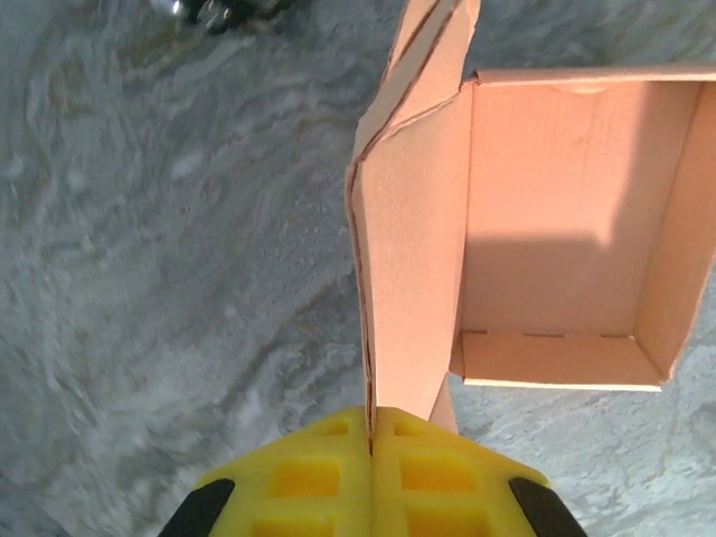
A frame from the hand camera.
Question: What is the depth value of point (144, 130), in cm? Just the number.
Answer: 32.5

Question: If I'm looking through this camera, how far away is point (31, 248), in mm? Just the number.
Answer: 391

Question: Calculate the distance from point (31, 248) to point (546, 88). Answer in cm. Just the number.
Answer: 43.3

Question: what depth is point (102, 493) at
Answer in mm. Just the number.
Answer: 439

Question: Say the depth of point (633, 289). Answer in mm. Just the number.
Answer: 236

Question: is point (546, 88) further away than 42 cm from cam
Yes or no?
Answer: No

